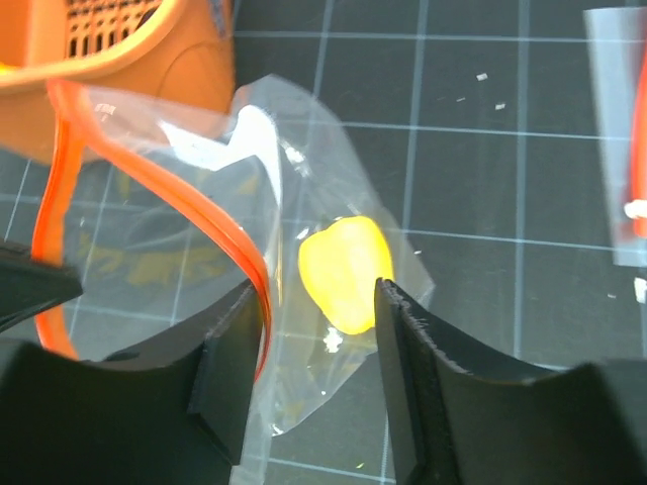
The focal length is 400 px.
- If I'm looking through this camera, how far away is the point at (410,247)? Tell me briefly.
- Approximately 371 millimeters.
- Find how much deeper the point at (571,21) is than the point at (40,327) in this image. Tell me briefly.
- Depth difference is 213 millimeters.
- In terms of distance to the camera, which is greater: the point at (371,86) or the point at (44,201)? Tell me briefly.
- Looks like the point at (371,86).
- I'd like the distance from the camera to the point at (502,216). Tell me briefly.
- 368 millimeters or so.
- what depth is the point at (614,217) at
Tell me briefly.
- The point at (614,217) sits about 355 millimeters away.
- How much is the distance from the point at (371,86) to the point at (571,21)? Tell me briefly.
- About 216 millimeters.
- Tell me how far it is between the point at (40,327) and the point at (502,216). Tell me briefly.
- About 358 millimeters.
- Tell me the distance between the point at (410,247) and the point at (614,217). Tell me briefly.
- Around 184 millimeters.
